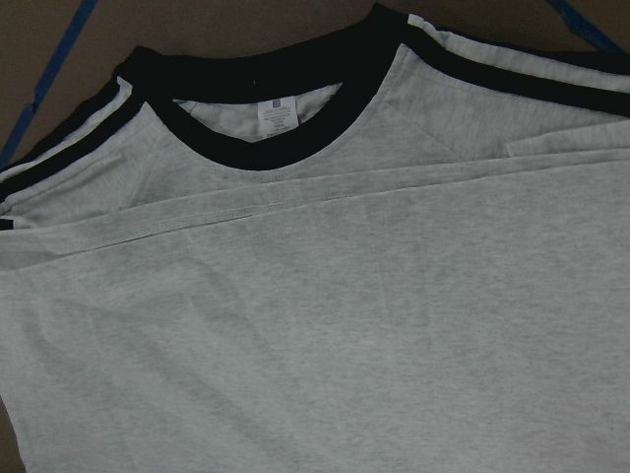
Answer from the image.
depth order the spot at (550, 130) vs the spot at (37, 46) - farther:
the spot at (37, 46)
